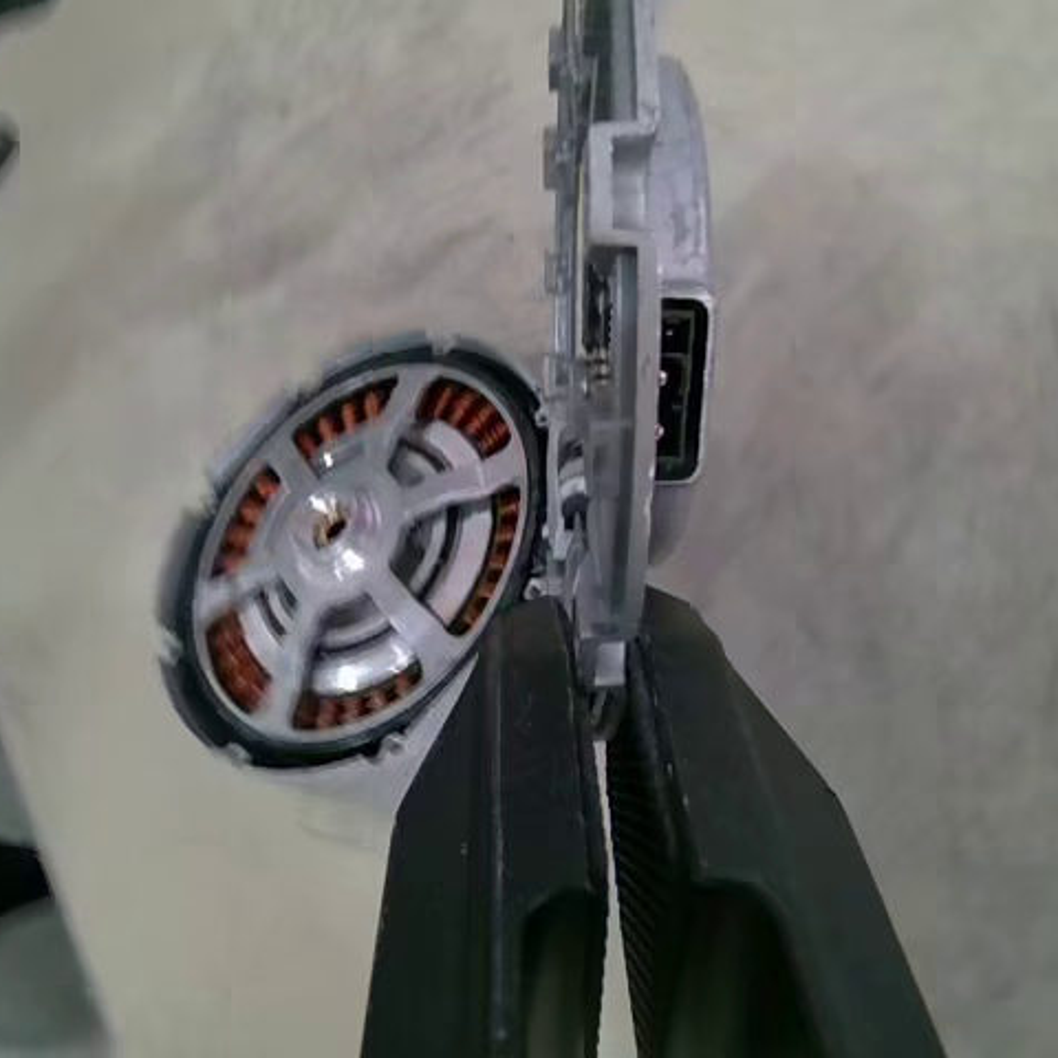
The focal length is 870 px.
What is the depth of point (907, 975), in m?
0.057
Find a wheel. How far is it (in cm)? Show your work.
Position in the image: (344, 571)
Opposite edges: (195, 733), (513, 373)
Size in the image = sqrt((513 - 195)^2 + (733 - 373)^2) = 480 px
Physical size: about 8.8 cm
Distance from the camera = focal length * physical size / size in the image = 870 * 8.8 / 480 = 16.0 cm
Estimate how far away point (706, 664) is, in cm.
7.3
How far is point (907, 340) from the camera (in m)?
0.170
